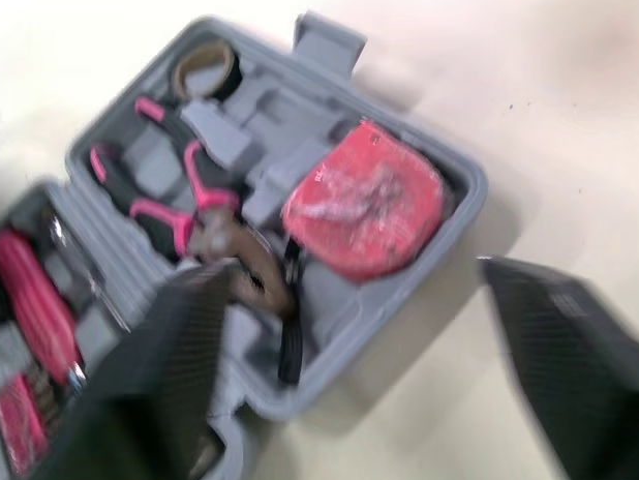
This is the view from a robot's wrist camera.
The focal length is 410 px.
The distance between the camera and the surface at <252, 387> comes out to 15.1 cm.
The surface at <357, 172> appears at a camera distance of 16.6 cm.
The distance between the camera and the surface at <334, 175> comes out to 16.8 cm.
In camera coordinates, the surface at <157, 300> has a depth of 7.6 cm.
Looking at the surface at <135, 291> and the surface at <364, 393>, the one further back is the surface at <135, 291>.
